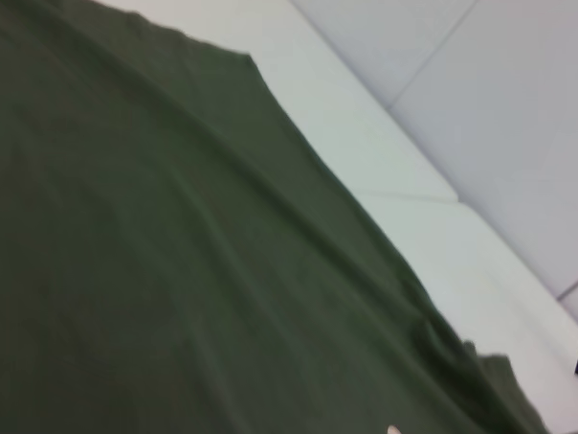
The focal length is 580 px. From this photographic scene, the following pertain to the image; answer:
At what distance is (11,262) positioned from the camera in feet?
0.942

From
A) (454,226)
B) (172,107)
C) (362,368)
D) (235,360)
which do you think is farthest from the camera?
(454,226)

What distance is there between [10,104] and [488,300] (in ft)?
1.620

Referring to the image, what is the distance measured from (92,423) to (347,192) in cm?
37.8

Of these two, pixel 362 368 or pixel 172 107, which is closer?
pixel 362 368

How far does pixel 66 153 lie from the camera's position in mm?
374

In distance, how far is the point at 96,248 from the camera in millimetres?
329

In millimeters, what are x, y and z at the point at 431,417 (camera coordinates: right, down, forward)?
(97, 138, 403)

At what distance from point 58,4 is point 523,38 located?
0.599 meters

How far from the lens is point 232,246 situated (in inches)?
16.04

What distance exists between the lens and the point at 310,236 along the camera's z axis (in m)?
0.485

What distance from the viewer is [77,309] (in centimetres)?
29.0

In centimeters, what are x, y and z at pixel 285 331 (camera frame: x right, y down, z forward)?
(-0.2, 7.4, 37.6)

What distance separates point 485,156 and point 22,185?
26.29 inches

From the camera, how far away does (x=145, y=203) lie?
1.264 ft

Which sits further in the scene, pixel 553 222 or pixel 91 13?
pixel 553 222

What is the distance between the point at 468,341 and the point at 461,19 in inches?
21.52

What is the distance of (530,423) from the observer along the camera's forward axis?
47.0cm

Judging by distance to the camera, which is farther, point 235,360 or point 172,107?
point 172,107

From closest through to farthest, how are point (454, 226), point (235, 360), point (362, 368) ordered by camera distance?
point (235, 360), point (362, 368), point (454, 226)

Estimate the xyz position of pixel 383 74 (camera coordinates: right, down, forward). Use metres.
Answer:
(0.151, -0.229, 0.941)

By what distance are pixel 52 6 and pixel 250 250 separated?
0.915 ft

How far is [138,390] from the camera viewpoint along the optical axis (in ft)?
0.911
